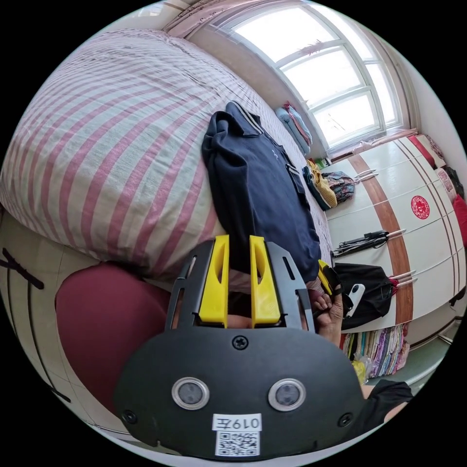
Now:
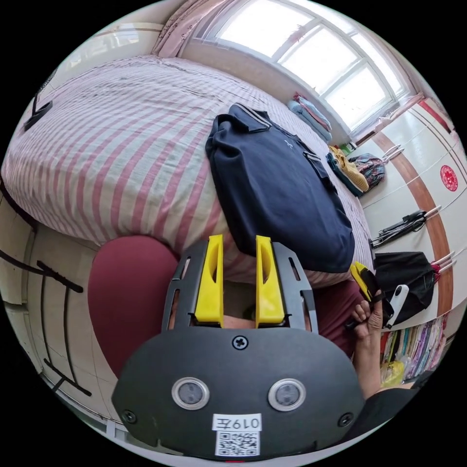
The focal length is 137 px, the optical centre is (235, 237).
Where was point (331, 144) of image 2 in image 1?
[308, 157]
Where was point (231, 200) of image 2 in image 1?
[228, 218]
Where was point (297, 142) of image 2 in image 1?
[282, 153]
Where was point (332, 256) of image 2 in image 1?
[305, 269]
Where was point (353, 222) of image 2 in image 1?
[320, 236]
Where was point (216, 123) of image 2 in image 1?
[214, 121]
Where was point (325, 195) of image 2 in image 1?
[300, 211]
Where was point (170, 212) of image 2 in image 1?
[157, 224]
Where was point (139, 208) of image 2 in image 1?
[119, 215]
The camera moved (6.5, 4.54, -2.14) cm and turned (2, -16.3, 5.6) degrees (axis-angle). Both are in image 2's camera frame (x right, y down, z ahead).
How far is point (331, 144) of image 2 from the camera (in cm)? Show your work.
In image 1: (308, 157)
Lens distortion: too large to triangulate
Depth ≈ 234.9 cm
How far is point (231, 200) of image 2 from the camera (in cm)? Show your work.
In image 1: (228, 218)
Lens distortion: small
Without the rotation = (228, 218) rotated by (-2, 16.3, -5.6) degrees = (266, 221)
Parallax in x = 266 - 231 = 35 px
Pixels from centre = 266 - 235 = 31 px
Depth = (focal length * move right - pixels from centre * move ahead) / parallax = (137 * 6.5 - 31 * (-2.14)) / 35 = (890.5 - (-66.34)) / 35 = 956.84 / 35 = 27.3 cm
